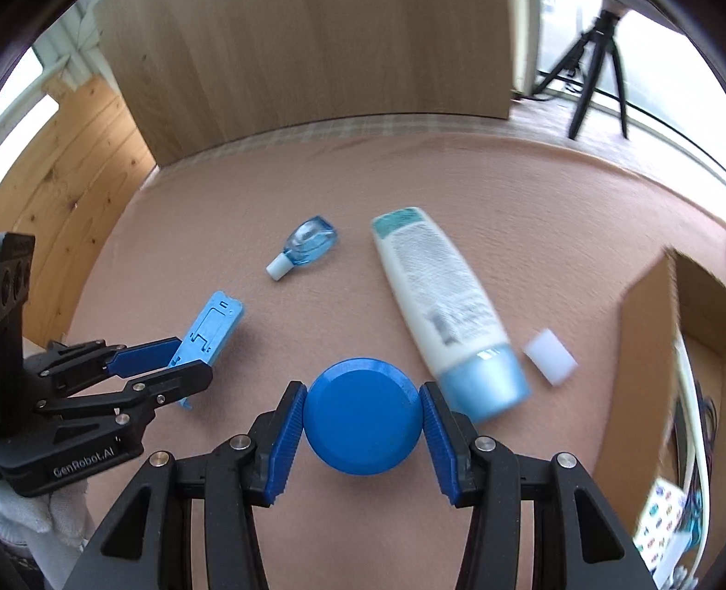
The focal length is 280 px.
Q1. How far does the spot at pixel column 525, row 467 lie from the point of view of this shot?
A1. approx. 6.4 cm

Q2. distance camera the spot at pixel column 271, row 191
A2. approx. 30.3 cm

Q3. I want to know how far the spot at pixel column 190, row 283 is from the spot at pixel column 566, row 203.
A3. approx. 38.6 cm

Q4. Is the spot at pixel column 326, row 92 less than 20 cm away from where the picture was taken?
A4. no

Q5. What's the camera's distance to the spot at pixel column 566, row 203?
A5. approx. 20.7 cm

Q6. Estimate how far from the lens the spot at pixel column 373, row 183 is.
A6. approx. 26.6 cm

